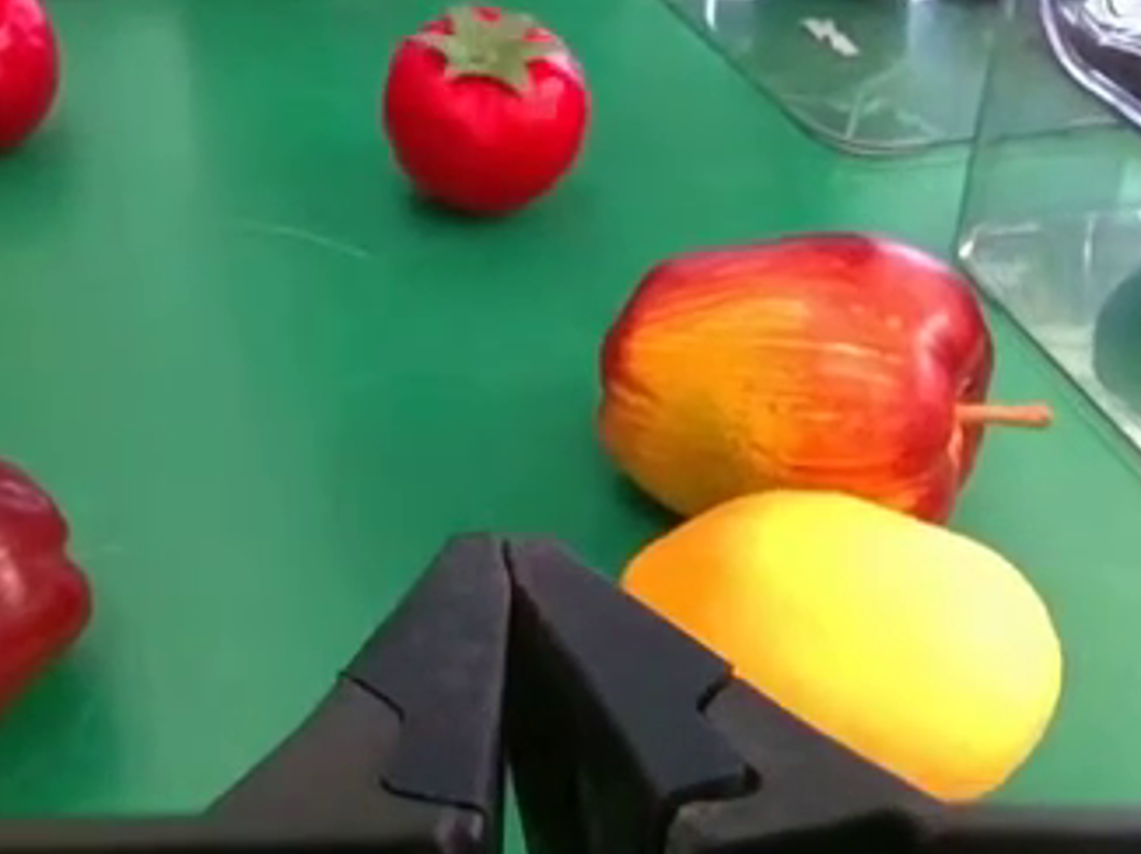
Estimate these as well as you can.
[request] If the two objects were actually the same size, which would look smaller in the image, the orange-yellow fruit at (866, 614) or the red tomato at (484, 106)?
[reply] The red tomato.
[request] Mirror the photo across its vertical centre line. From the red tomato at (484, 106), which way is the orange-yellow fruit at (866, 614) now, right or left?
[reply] Left.
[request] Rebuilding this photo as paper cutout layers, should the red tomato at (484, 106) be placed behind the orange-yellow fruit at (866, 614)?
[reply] Yes.
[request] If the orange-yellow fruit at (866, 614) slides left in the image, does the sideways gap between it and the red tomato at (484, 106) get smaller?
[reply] Yes.
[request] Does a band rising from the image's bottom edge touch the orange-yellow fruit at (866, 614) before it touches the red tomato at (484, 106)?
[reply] Yes.
